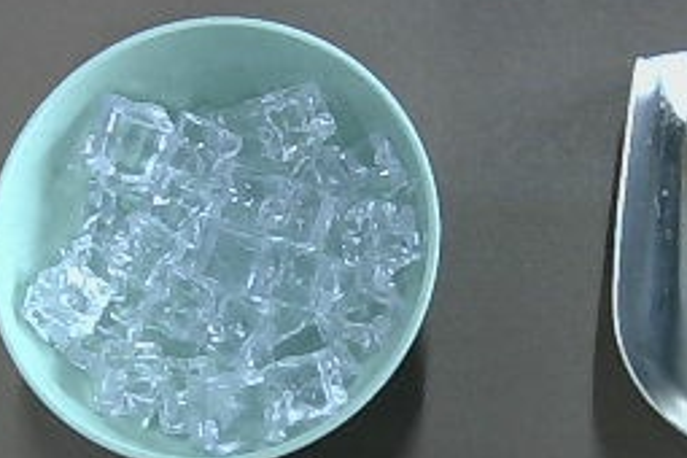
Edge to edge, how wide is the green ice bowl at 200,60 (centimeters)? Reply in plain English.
About 13.5 centimetres across.
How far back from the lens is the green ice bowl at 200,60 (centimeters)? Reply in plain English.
Somewhere near 38.3 centimetres.
